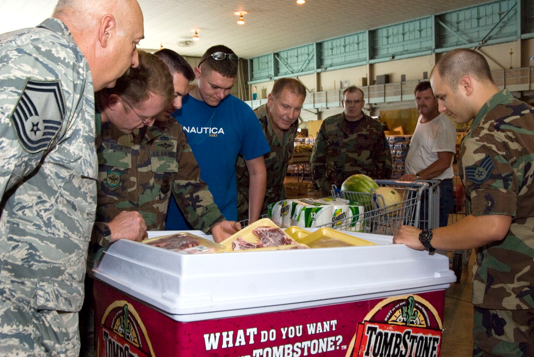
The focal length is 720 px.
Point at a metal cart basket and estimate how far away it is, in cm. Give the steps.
Pixel: (395, 213)
Opposite edges: (322, 225), (438, 201)
Apparent span = √((438 − 322)² + (225 − 201)²) = 118 px
True span ≈ 61.3 cm
Depth = focal length × true span / apparent span = 720 × 61.3 / 118 = 374.0 cm
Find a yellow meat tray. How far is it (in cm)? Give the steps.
Pixel: (251, 236)
Opposite edges: (220, 243), (282, 231)
Apparent span = √((282 − 220)² + (243 − 231)²) = 63 px
True span ≈ 24.4 cm
Depth = focal length × true span / apparent span = 720 × 24.4 / 63 = 278.9 cm
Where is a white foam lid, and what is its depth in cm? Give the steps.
Pixel: (268, 276)
Opposite edges: (94, 276), (452, 274)
Apparent span = √((452 − 94)² + (276 − 274)²) = 358 px
True span ≈ 121.7 cm
Depth = focal length × true span / apparent span = 720 × 121.7 / 358 = 244.8 cm
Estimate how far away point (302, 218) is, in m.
3.449
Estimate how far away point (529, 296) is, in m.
2.937
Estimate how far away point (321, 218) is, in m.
3.412
